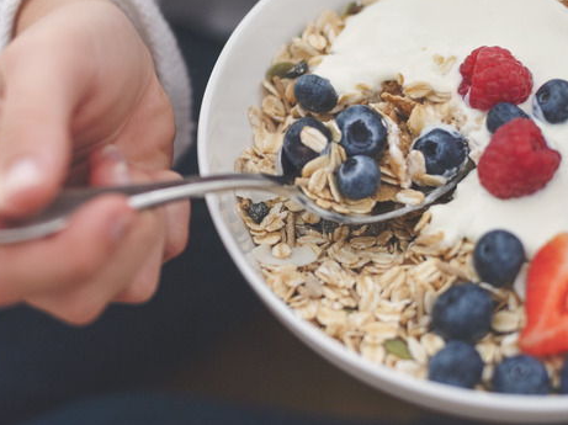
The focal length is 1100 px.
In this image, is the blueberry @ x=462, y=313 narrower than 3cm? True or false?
true

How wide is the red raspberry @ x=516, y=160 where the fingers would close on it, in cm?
2.0cm

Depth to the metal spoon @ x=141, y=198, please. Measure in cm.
29.3cm

